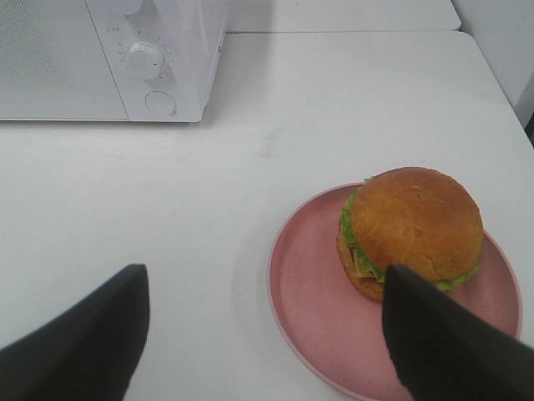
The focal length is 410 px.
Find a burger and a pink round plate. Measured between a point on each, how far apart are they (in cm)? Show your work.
Burger: at (413, 230), depth ≈ 30.4 cm
Pink round plate: at (313, 292), depth ≈ 37.2 cm
Difference in the image plane ≈ 9.1 cm
Depth difference = 37.2 - 30.4 = 6.8 cm
Straight-line distance = √(difference in the image plane² + depth difference²) = √(9.1² + 6.8²) = 11.4 cm
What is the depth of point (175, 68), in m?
0.470
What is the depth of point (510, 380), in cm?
6.6
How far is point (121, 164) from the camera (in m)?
0.504
